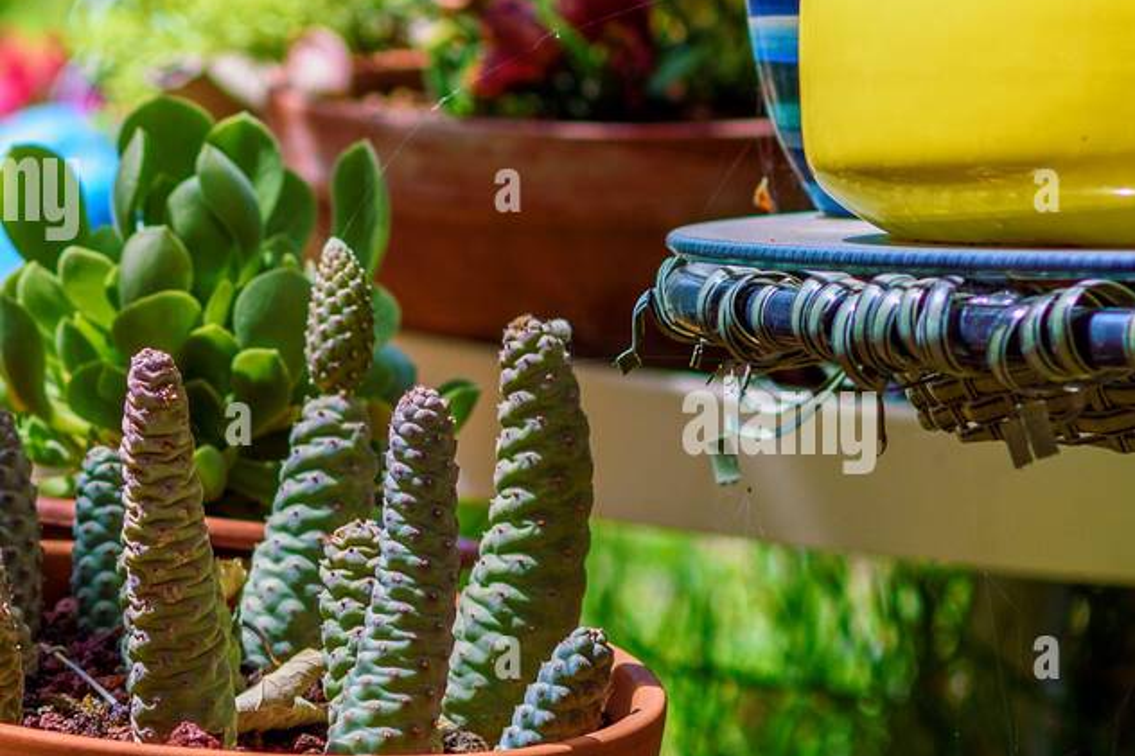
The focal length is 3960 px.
Question: How wide is the columnar cactus @ [318, 465] where the fingers would close on it in mm?
Answer: roughly 24 mm

Question: Is it the columnar cactus @ [318, 465] or the terracotta pot @ [550, 221] that's farther from the camera?
Answer: the terracotta pot

Question: How long do you think the columnar cactus @ [318, 465] is in mm?
Answer: roughly 108 mm

